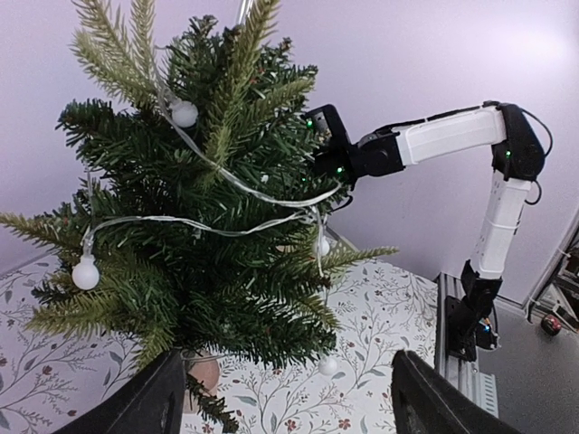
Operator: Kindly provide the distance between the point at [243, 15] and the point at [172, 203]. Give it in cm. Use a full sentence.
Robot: A string stretched from the point at [243, 15] to the point at [172, 203] would measure 78.6 centimetres.
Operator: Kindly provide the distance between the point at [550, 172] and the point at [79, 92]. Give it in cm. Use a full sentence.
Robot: A string stretched from the point at [550, 172] to the point at [79, 92] would measure 103.4 centimetres.
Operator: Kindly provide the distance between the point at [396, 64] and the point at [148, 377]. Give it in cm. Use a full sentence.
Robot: A string stretched from the point at [396, 64] to the point at [148, 377] would measure 76.5 centimetres.
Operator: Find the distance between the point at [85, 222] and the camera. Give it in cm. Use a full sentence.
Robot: The point at [85, 222] is at a depth of 14.3 centimetres.
